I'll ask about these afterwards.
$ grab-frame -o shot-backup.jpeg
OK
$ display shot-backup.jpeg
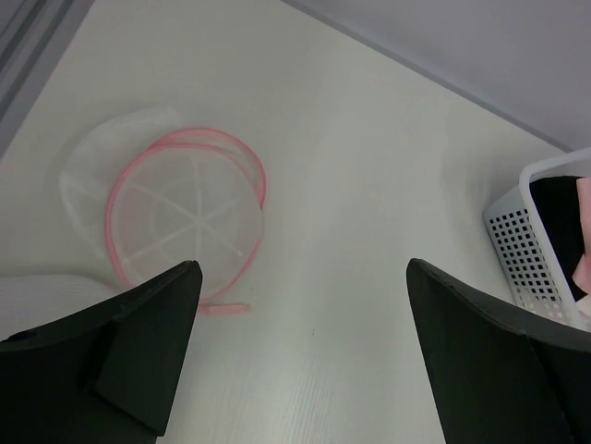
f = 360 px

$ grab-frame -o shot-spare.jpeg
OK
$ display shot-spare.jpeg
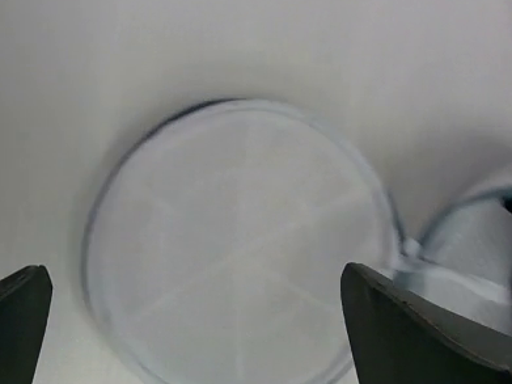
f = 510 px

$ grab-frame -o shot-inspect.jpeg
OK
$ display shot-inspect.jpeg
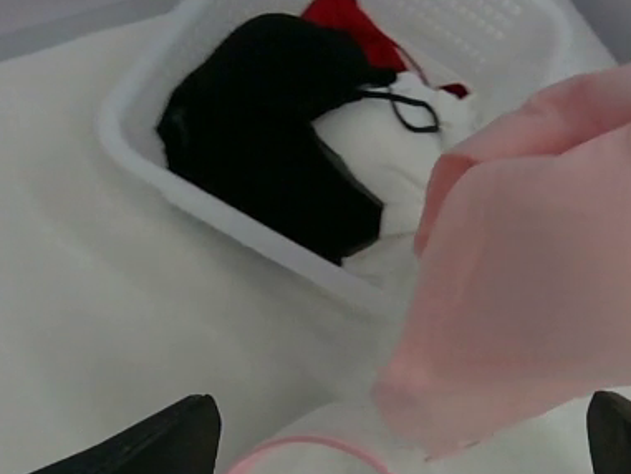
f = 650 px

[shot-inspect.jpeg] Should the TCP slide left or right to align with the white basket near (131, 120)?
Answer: Left!
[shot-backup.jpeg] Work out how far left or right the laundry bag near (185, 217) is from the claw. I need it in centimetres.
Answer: 12.7 cm left to line up with the laundry bag near (185, 217).
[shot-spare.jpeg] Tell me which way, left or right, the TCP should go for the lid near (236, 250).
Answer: Confirmed: right.
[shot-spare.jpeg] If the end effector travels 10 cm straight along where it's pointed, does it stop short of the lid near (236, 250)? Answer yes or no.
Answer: No
